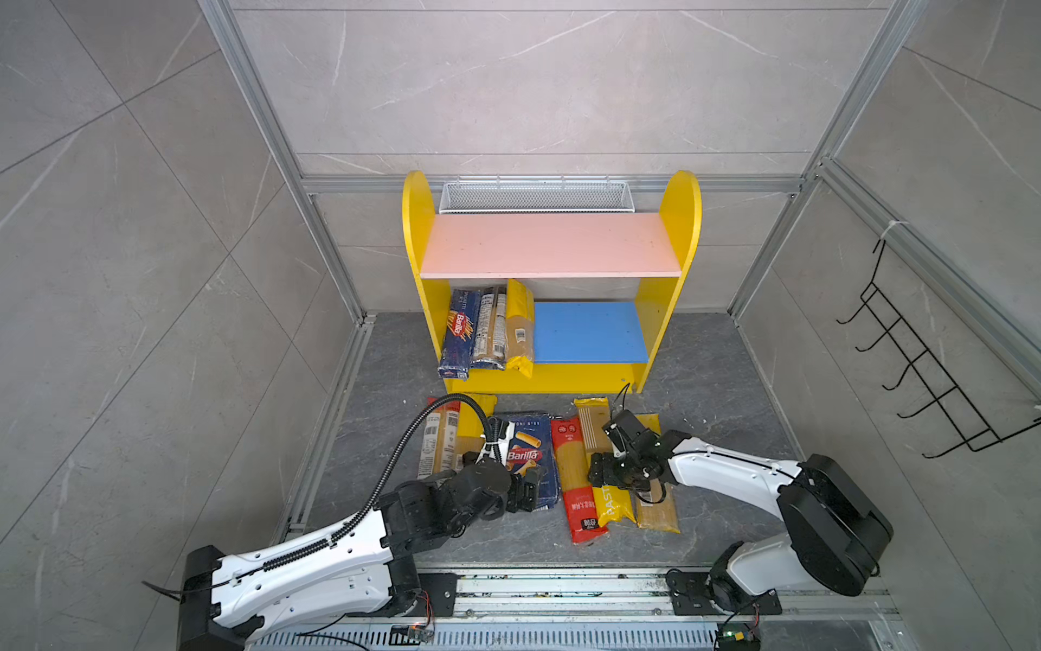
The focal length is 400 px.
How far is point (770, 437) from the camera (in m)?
0.965
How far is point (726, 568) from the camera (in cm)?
64.4
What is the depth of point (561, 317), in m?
1.009
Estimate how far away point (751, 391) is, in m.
1.054
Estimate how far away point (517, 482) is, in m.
0.621
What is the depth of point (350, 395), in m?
1.044
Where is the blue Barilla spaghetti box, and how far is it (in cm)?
(457, 346), 91.4 cm
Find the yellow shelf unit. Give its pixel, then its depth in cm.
(618, 273), 73.2 cm
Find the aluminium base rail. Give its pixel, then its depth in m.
(565, 608), 0.741 m
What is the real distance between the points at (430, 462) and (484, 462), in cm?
39.5
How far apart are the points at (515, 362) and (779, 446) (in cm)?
66.9
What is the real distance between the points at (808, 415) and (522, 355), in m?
0.722
